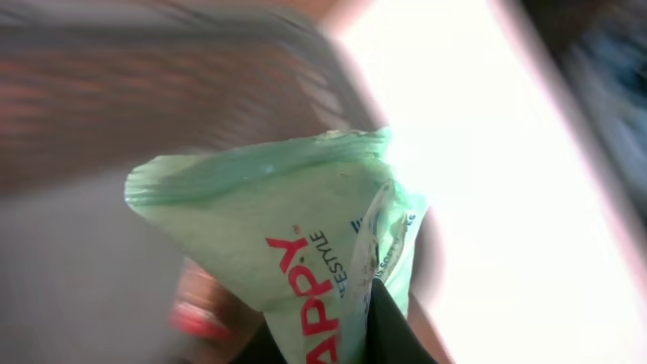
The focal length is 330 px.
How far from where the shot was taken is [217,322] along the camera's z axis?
1.264 ft

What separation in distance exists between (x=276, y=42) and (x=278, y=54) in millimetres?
15

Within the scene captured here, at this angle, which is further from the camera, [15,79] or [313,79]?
[313,79]

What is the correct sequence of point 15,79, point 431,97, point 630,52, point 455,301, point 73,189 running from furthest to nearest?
1. point 455,301
2. point 431,97
3. point 630,52
4. point 73,189
5. point 15,79

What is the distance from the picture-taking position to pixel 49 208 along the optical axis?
34.6cm

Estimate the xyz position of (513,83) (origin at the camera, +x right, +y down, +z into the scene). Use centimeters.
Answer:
(27.5, -14.6, 48.0)

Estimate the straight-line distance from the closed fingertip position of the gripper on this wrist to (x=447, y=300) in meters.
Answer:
0.644

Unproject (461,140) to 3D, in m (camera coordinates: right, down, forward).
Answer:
(0.227, -0.071, 0.551)

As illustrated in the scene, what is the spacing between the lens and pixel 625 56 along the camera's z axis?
0.425 metres

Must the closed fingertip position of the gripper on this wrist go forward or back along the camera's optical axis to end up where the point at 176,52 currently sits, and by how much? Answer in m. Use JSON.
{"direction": "forward", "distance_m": 0.177}

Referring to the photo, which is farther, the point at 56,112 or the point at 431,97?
the point at 431,97

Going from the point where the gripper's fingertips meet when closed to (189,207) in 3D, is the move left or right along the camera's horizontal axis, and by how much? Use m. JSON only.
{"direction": "left", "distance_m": 0.034}

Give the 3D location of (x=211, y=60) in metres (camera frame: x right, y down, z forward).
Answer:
(-0.106, -0.113, 0.304)

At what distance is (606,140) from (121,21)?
0.582 m

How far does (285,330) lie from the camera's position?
0.067 metres

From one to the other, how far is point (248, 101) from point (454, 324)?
0.584 metres

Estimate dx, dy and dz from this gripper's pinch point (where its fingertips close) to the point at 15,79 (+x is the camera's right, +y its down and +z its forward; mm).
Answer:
(-207, -103, 123)

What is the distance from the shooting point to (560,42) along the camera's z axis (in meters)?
0.459

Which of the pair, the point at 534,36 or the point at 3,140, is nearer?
the point at 3,140

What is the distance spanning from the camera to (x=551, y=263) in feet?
1.685

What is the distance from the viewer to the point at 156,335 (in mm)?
364

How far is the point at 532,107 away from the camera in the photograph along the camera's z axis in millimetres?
473

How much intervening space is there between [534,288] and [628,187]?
0.671ft

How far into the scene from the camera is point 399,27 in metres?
0.566

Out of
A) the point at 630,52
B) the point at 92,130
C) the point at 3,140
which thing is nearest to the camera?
the point at 3,140

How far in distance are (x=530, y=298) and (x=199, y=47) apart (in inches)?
24.11

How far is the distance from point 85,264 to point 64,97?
0.624ft
